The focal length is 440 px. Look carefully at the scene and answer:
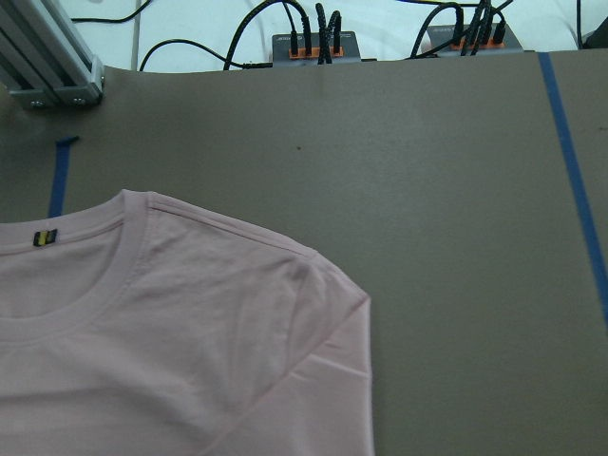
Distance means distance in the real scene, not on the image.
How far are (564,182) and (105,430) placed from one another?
1.232 ft

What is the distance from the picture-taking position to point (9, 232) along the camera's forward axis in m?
0.325

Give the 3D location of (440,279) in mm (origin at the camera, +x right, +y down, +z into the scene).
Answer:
(98, 38, 317)

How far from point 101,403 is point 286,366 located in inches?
4.89

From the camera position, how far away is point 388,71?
374mm

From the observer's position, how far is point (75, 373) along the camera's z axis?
0.295 m

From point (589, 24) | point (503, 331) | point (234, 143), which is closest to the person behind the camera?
point (503, 331)

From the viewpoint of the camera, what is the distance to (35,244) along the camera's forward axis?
12.68 inches

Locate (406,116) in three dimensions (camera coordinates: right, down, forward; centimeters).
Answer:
(8.3, -9.0, 36.0)

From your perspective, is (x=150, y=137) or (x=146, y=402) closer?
(x=146, y=402)

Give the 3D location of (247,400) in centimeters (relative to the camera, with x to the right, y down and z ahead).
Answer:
(-3.8, 11.5, 29.0)

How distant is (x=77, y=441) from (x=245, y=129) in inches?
9.82

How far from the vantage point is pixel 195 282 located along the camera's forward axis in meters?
0.315

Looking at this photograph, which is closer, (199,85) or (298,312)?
(298,312)

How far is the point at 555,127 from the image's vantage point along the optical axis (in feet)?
1.173

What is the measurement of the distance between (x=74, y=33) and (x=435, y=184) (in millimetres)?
289

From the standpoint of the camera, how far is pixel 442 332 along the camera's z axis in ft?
1.002

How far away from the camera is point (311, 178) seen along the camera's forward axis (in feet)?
1.124

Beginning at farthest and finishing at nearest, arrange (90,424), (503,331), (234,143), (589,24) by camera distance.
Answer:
(589,24)
(234,143)
(503,331)
(90,424)

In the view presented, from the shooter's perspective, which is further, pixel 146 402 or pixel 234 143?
pixel 234 143

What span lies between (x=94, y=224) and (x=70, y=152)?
67 millimetres

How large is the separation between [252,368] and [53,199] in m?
0.199

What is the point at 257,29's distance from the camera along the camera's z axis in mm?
515
